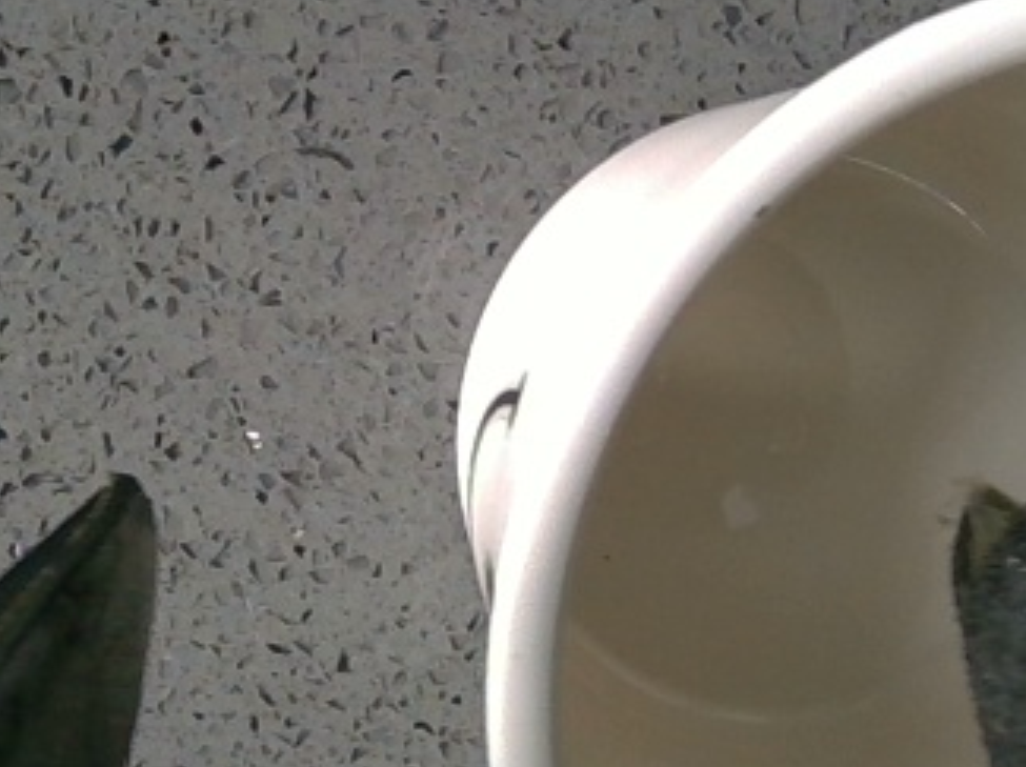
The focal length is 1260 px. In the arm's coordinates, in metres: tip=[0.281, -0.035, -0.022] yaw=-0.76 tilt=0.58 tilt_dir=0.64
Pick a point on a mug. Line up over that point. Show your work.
Mug: pixel (730, 462)
Going straight down, the gripper lands at: (440, 446)
Gap right in the picture: about 0.038 m
Gap up in the picture: about -0.001 m
Picture right, in the arm's axes = (cos(yaw), sin(yaw)) = (cos(-0.76), sin(-0.76)) = (0.725, -0.689)
Picture up, in the arm's axes = (-sin(yaw), cos(yaw)) = (0.689, 0.725)
Move = gap right * picture right + gap up * picture up = 0.038 * (0.725, -0.689) + (-0.001) * (0.689, 0.725) = (0.027, -0.027) m
New position = tip + move = (0.281, -0.035) + (0.027, -0.027) = (0.308, -0.062) m
Length of the move = sqrt(0.027^2 + (-0.027)^2) = 0.038 m
Lined up before moving (within 0.02 m)? 0.038 >= 0.02, so no
